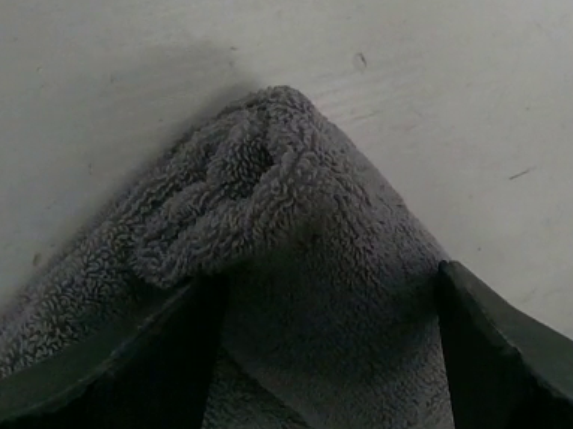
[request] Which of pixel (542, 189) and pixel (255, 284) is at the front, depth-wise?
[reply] Pixel (255, 284)
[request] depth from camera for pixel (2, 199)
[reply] 147 mm
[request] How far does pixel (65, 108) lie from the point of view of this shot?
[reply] 144 mm
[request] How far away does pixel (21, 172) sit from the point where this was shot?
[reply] 146 mm
